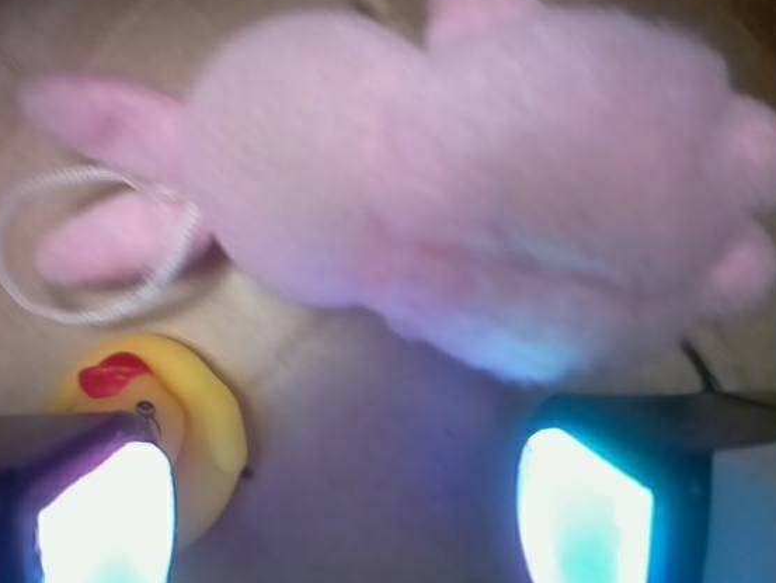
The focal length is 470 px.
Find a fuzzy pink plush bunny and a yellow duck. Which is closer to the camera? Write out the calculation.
Fuzzy pink plush bunny: pixel (538, 186), depth ≈ 4.0 cm
Yellow duck: pixel (148, 375), depth ≈ 7.3 cm
Compare the depths: 4.0 < 7.3
Closer: fuzzy pink plush bunny
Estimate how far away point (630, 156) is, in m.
0.039
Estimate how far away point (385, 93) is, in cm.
4.5
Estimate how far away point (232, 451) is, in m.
0.073
